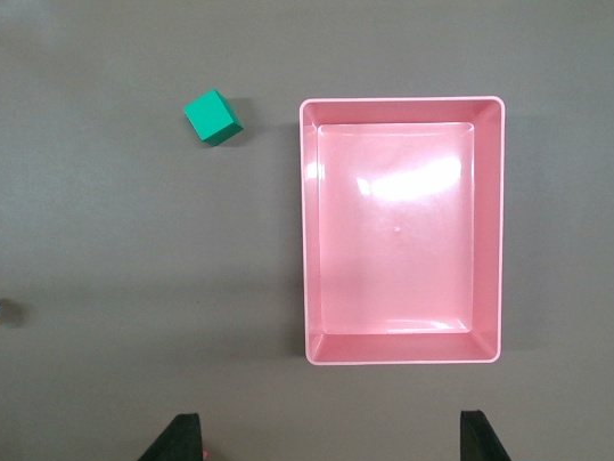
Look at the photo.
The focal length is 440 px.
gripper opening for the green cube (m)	0.055
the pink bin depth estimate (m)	0.616
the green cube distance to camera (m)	0.564
